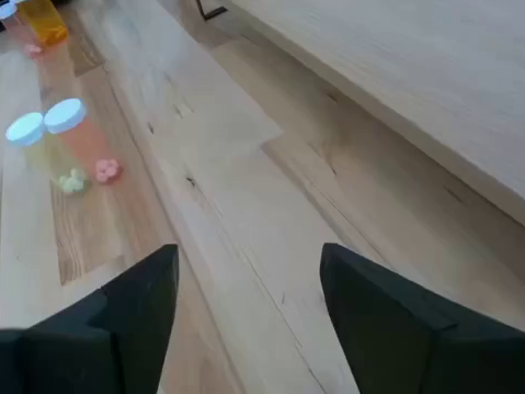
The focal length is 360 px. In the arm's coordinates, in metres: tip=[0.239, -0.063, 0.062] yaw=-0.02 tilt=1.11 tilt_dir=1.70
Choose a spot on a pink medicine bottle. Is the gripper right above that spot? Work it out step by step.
Pink medicine bottle: pixel (69, 124)
Going straight down, the gripper lands at: (289, 341)
Gap right in the picture: about -0.113 m
Gap up in the picture: about 0.123 m
Picture right, in the arm's axes = (cos(yaw), sin(yaw)) = (cos(-0.02), sin(-0.02)) = (1.000, -0.020)
Picture up, in the arm's axes = (-sin(yaw), cos(yaw)) = (0.020, 1.000)
Move = gap right * picture right + gap up * picture up = -0.113 * (1.000, -0.020) + 0.123 * (0.020, 1.000) = (-0.111, 0.125) m
New position = tip + move = (0.239, -0.063) + (-0.111, 0.125) = (0.128, 0.062) m
Distance to move = sqrt((-0.111)^2 + 0.125^2) = 0.167 m
Lined up (within 0.02 m)? 0.167 >= 0.02, so no
